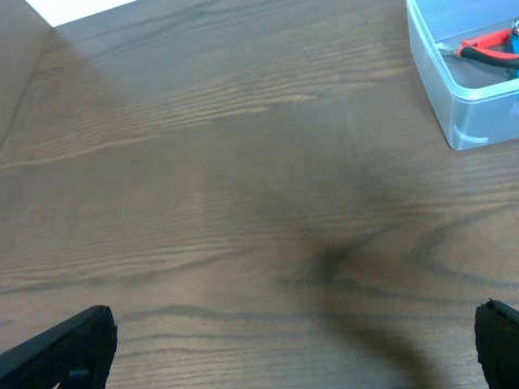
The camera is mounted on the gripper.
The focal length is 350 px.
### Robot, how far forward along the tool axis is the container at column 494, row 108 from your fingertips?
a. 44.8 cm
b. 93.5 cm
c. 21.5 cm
c.

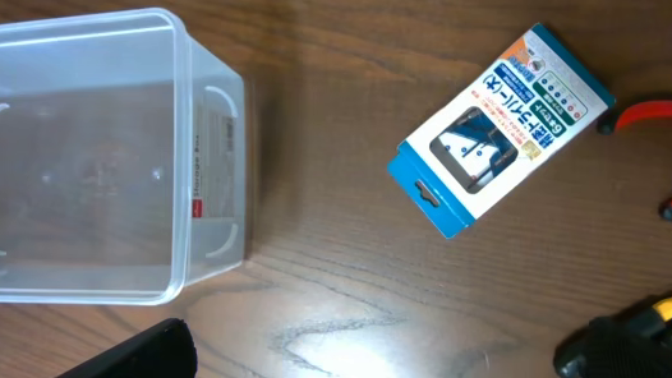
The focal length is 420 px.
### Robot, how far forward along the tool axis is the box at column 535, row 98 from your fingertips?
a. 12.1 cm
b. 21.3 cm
b.

